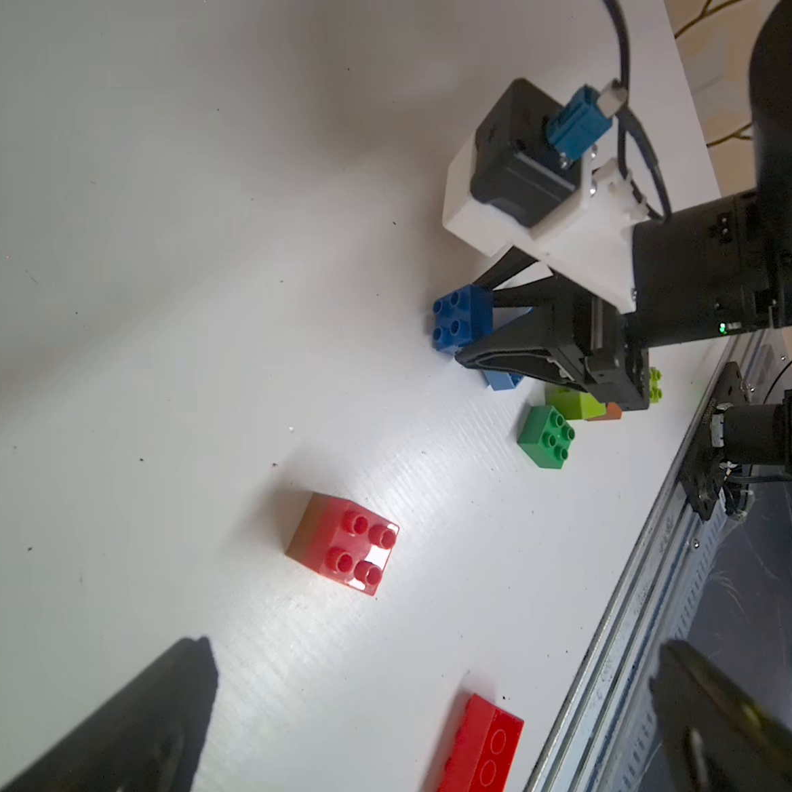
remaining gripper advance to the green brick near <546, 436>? Roughly 21.1 centimetres.
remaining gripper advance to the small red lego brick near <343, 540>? Roughly 9.1 centimetres.
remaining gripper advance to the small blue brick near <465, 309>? Roughly 20.3 centimetres.
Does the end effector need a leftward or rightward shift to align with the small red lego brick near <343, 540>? Left.
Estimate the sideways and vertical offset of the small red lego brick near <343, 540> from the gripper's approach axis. Left by 4.0 centimetres / down by 5.2 centimetres.
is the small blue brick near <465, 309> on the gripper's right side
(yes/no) Yes.
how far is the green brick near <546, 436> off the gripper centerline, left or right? Right by 7.9 centimetres.
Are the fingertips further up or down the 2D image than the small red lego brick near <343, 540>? Down.
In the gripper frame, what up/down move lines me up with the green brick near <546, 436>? Down by 7.3 centimetres.
